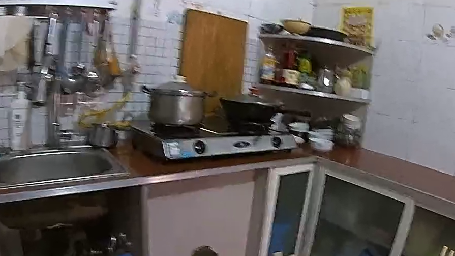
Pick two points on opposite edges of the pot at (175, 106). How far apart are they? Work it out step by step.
True size: about 22.1 cm
Edge pixels: (150, 101), (204, 101)
Size in the image = 204 - 150 = 54 px
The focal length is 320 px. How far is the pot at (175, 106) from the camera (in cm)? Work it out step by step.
Distance from the camera = focal length * true size / size in the image = 320 * 22.1 / 54 = 131.0 cm
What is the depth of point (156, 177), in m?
1.00
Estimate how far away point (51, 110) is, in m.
1.16
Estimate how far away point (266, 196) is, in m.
1.41
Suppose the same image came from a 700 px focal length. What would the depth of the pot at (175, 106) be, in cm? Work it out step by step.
Distance from the camera = focal length * true size / size in the image = 700 * 22.1 / 54 = 286.5 cm
